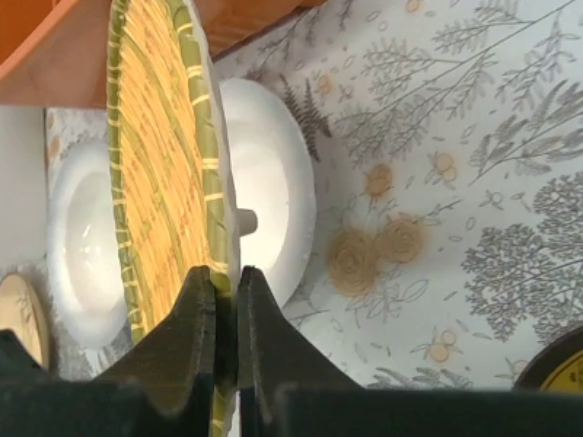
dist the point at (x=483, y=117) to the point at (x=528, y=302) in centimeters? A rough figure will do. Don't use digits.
ten centimetres

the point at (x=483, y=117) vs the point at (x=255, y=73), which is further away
the point at (x=255, y=73)

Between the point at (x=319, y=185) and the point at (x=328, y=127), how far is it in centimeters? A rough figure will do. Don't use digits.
four centimetres

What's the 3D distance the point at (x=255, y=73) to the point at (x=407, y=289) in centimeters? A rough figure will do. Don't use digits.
twenty centimetres

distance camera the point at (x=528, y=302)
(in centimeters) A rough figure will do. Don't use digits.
thirty centimetres

